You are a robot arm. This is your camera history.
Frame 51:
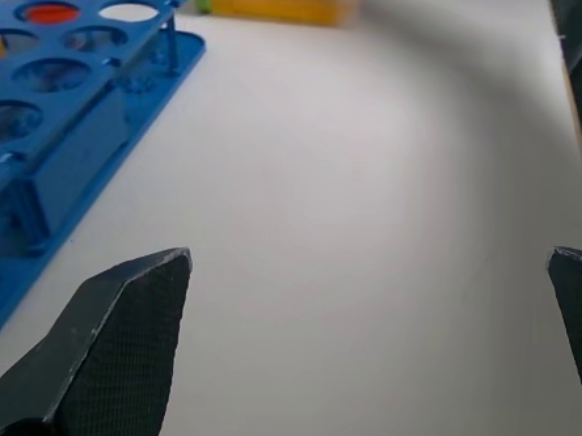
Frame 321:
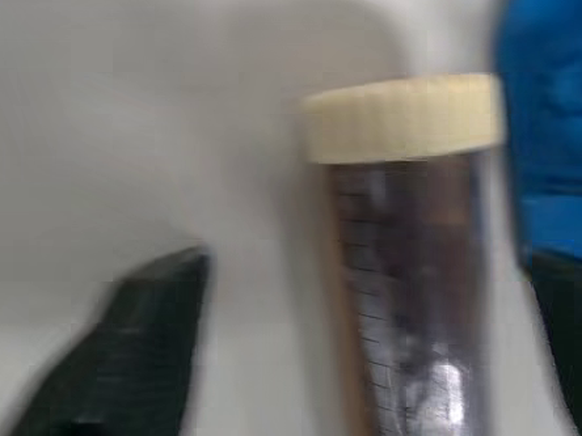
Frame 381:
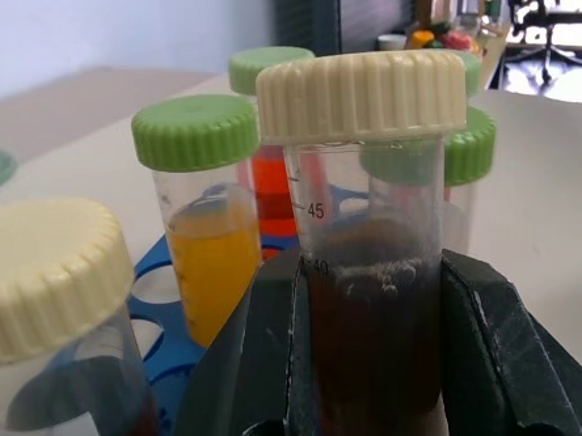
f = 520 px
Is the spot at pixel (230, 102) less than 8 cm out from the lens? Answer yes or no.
No

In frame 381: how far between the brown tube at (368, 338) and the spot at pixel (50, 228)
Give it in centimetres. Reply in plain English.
Approximately 5.7 cm.

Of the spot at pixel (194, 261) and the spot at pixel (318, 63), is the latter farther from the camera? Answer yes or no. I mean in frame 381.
No

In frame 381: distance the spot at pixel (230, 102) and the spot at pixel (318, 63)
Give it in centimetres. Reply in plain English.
Straight line: 8.5 cm.

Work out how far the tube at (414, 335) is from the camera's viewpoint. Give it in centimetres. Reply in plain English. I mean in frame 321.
Close to 9.4 cm.

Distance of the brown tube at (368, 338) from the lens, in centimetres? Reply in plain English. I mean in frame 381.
About 8.0 cm from the camera.

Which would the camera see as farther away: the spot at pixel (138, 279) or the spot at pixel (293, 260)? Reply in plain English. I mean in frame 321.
The spot at pixel (293, 260) is deeper.

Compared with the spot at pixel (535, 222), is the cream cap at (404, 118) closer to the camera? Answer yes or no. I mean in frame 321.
Yes

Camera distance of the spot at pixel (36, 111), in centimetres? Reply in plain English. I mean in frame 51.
19.4 cm from the camera.

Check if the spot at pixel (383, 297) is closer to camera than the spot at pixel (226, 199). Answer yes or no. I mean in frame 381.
Yes

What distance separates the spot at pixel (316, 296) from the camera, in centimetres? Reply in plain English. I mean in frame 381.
It's about 8.3 cm away.

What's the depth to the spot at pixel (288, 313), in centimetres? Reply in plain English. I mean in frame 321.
The spot at pixel (288, 313) sits about 11.1 cm away.

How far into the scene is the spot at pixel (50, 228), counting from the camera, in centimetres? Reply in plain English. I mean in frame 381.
Somewhere near 9.1 cm.

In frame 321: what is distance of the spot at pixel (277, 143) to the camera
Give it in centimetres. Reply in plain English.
I'd estimate 10.3 cm.

